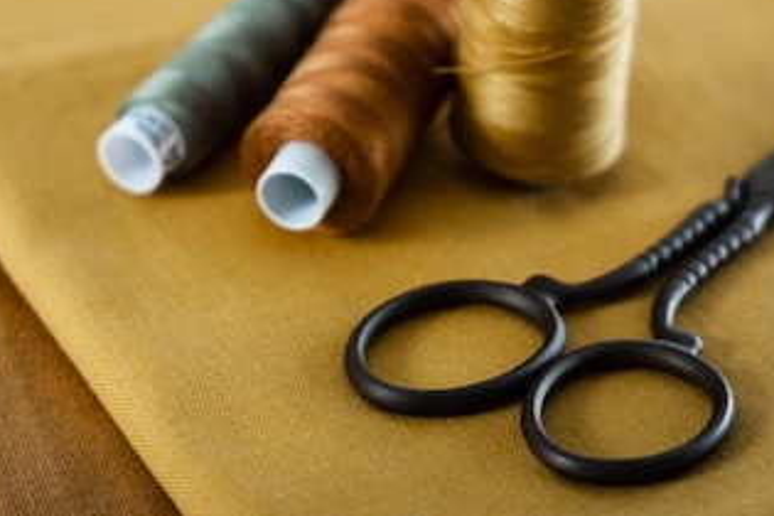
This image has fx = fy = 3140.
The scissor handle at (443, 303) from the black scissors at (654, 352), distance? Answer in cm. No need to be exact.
3 cm
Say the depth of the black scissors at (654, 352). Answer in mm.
467 mm
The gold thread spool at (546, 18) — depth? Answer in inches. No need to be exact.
19 in
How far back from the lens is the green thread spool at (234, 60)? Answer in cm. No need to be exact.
52 cm
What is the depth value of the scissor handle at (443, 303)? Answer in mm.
482 mm
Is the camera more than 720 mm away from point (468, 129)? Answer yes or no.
No
